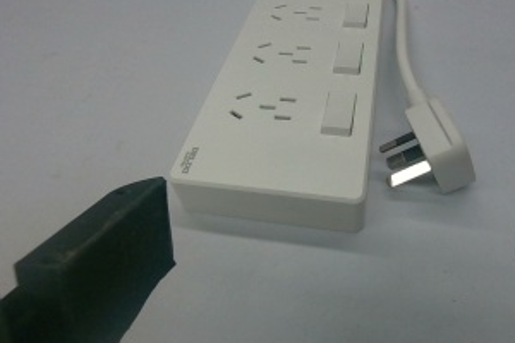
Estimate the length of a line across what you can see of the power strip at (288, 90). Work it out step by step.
Physical size ≈ 8.3 cm
Edge pixels: (214, 84), (373, 97)
Size in the image = sqrt((373 - 214)^2 + (97 - 84)^2) = 160 px
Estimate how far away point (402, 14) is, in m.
0.253
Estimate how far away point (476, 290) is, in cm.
14.8
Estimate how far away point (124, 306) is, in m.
0.073
